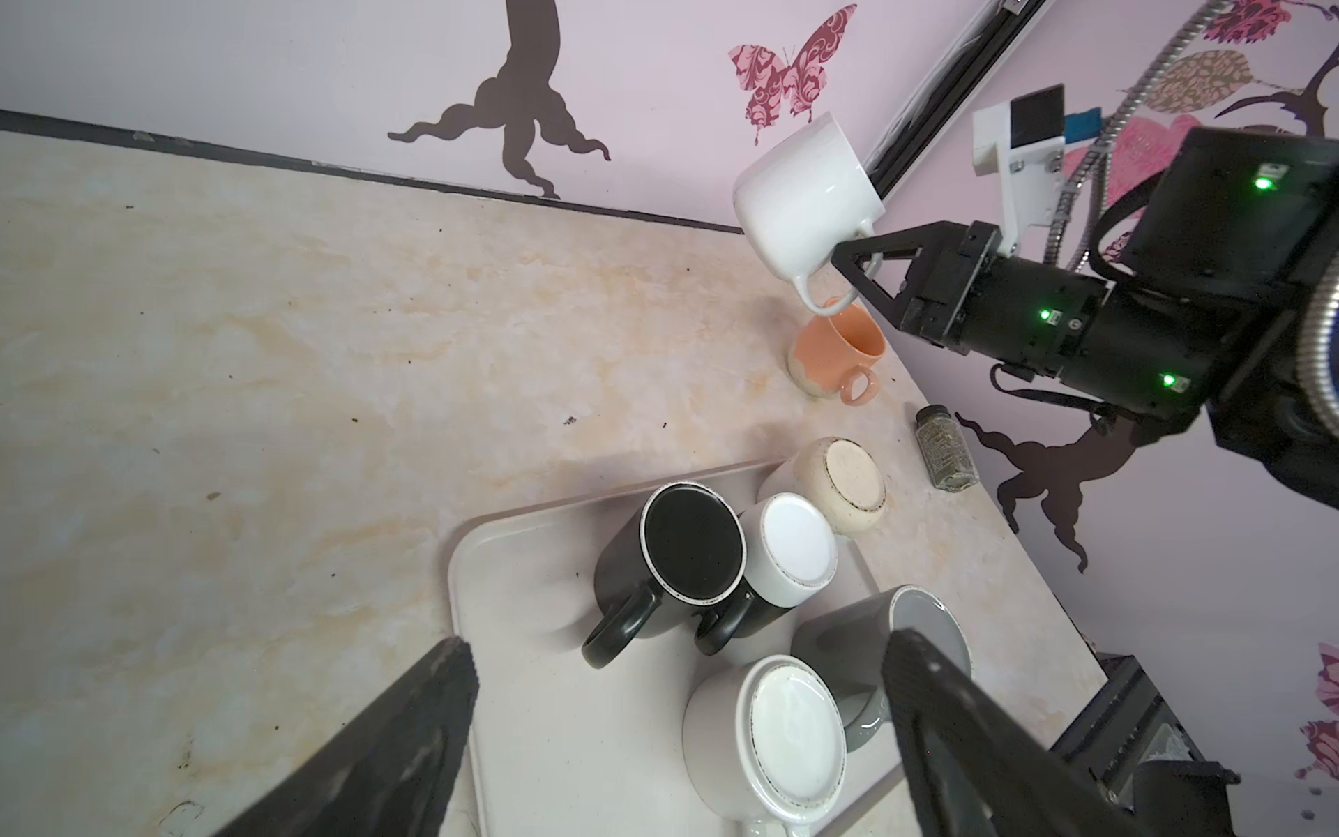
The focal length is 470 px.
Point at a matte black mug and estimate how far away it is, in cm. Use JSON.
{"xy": [671, 562], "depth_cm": 29.9}
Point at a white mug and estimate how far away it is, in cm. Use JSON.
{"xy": [806, 199], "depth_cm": 32.9}
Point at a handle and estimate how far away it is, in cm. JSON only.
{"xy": [625, 617], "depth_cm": 28.4}
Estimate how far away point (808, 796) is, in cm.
27.4
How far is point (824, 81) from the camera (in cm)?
67.2
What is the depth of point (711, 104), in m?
0.631
